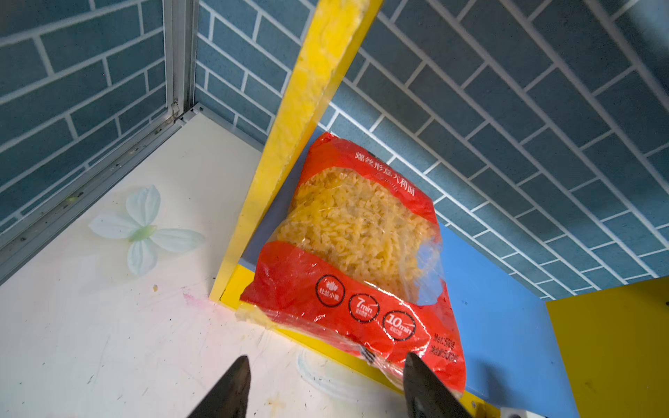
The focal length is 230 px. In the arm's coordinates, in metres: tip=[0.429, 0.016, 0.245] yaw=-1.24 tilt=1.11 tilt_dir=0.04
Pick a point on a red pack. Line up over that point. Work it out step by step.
Red pack: at (349, 283)
Going straight down, the gripper lands at: (219, 382)
Gap right in the image: about 0.037 m
Gap up in the image: about 0.047 m
Image right, in the arm's axes = (cos(yaw), sin(yaw)) = (cos(-1.24), sin(-1.24)) = (0.325, -0.946)
Image up, in the arm's axes = (-sin(yaw), cos(yaw)) = (0.946, 0.325)
Move = gap right * image right + gap up * image up = 0.037 * (0.325, -0.946) + 0.047 * (0.946, 0.325) = (0.056, -0.020) m
New position = tip + move = (0.429, 0.016) + (0.056, -0.020) = (0.485, -0.004) m
Distance to move = sqrt(0.056^2 + (-0.020)^2) = 0.059 m
Lined up before moving (within 0.02 m)? 0.059 >= 0.02, so no
